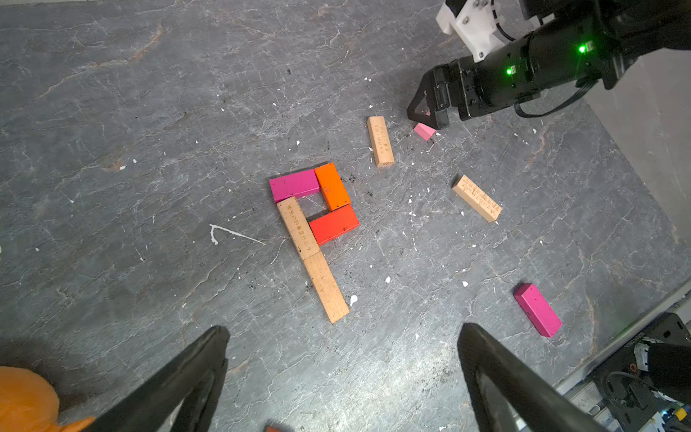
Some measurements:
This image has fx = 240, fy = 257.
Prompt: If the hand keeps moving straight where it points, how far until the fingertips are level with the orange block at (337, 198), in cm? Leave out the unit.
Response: 22.9

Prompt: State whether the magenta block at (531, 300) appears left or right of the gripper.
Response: right

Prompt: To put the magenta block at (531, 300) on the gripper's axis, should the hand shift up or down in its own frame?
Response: down

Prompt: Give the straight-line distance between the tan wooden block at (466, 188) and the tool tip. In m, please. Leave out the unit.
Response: 0.339

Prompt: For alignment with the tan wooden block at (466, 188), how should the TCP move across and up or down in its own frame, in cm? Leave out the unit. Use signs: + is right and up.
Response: 18.6, -5.5

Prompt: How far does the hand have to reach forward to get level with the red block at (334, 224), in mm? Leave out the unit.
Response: 205

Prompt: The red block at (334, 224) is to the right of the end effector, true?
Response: No

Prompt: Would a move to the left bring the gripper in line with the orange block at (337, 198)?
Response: Yes

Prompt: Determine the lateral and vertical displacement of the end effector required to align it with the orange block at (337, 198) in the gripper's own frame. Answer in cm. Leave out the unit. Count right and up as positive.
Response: -1.0, -4.8

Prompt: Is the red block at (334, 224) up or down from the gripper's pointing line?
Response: down

